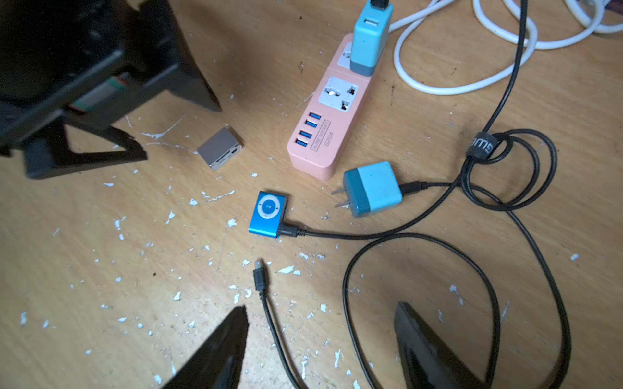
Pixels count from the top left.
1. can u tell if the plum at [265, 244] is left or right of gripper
Not in frame.
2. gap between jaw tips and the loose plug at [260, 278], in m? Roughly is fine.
~0.12 metres.
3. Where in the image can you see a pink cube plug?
Not visible.
